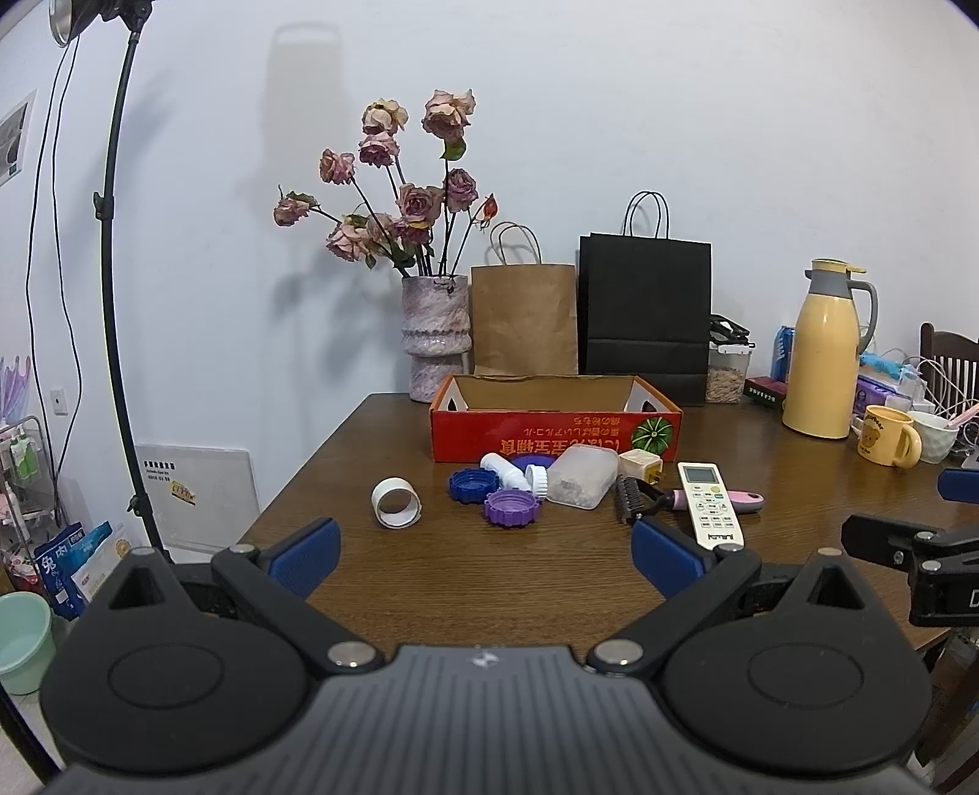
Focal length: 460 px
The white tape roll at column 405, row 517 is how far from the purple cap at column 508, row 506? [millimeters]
102
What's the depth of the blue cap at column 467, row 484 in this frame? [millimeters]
497
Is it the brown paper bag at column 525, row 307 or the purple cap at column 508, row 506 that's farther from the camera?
brown paper bag
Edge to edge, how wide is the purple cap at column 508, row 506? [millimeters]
53
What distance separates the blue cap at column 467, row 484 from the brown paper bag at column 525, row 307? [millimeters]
474
